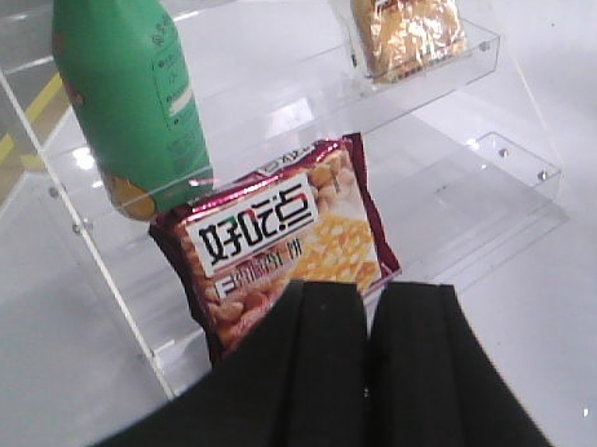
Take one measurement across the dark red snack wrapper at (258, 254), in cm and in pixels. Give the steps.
Actual size ~ 13.3 cm
Endpoints: (184, 288), (373, 202)
Apparent size = sqrt((373 - 184)**2 + (288 - 202)**2) = 208 px
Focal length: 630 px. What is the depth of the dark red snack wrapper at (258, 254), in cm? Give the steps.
Depth = focal length * actual size / apparent size = 630 * 13.3 / 208 = 40.3 cm
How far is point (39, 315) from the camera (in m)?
0.470
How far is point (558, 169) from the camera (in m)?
0.576
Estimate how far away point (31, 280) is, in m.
0.497
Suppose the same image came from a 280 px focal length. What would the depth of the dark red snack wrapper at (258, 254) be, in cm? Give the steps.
Depth = focal length * actual size / apparent size = 280 * 13.3 / 208 = 17.9 cm
